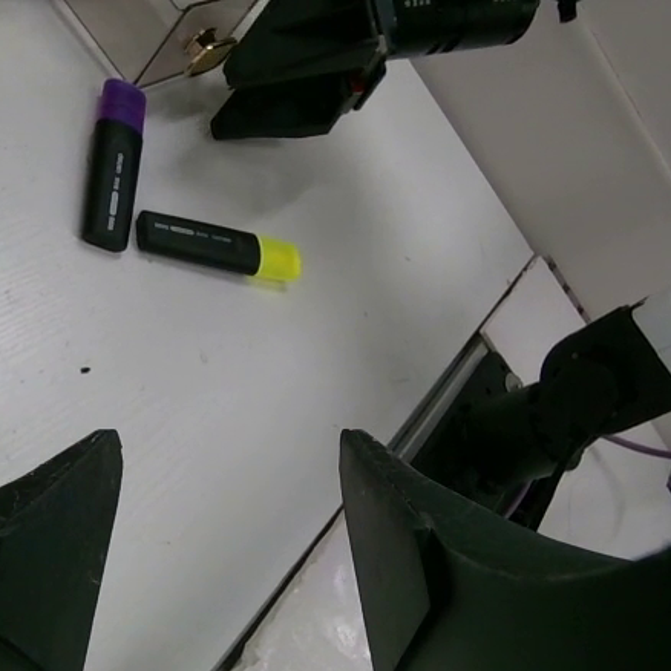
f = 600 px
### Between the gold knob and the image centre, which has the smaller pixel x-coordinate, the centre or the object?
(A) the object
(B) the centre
(A) the object

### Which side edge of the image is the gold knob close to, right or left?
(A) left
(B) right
(A) left

